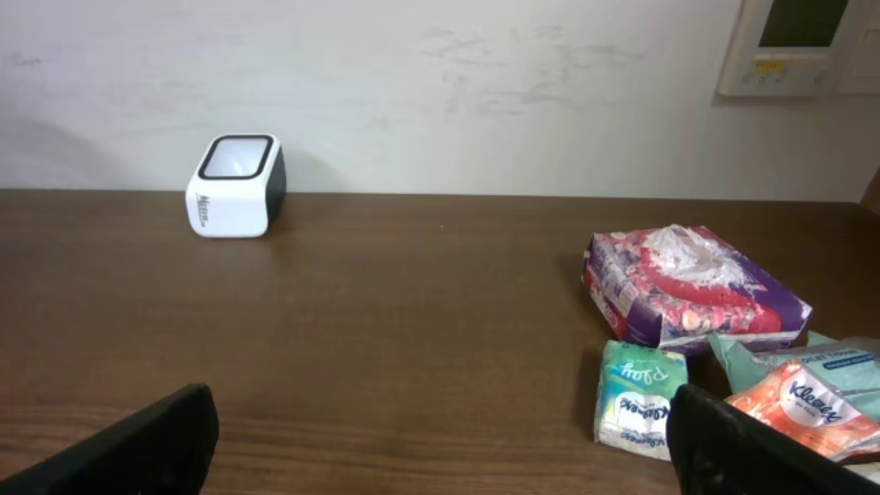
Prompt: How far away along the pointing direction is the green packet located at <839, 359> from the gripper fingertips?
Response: 15.2 cm

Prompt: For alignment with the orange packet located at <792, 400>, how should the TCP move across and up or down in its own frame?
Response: 19.8 cm right, 11.0 cm down

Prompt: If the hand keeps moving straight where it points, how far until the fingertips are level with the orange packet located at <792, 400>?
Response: 11.8 cm

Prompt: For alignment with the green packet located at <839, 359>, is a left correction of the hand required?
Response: no

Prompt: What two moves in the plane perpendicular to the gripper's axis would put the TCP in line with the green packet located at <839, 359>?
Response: 25.2 cm right, 10.9 cm down

